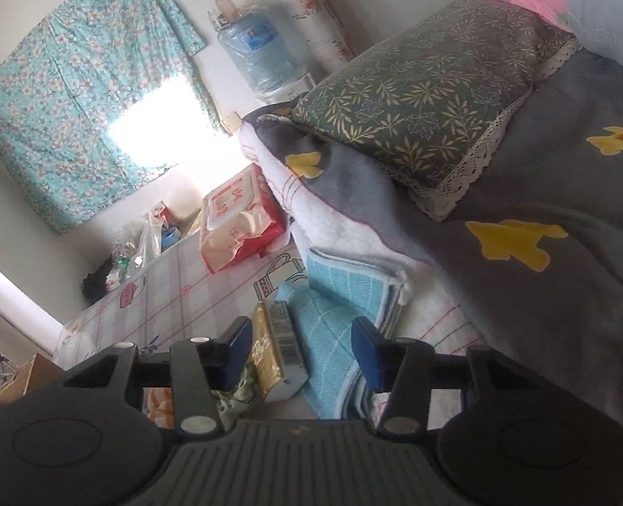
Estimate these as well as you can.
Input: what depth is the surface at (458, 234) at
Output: 22.4 cm
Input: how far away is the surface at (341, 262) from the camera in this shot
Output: 26.9 cm
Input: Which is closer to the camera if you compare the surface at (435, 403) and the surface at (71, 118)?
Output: The surface at (435, 403)
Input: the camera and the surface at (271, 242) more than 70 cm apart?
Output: No
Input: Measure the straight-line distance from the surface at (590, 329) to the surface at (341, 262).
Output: 18.9 cm
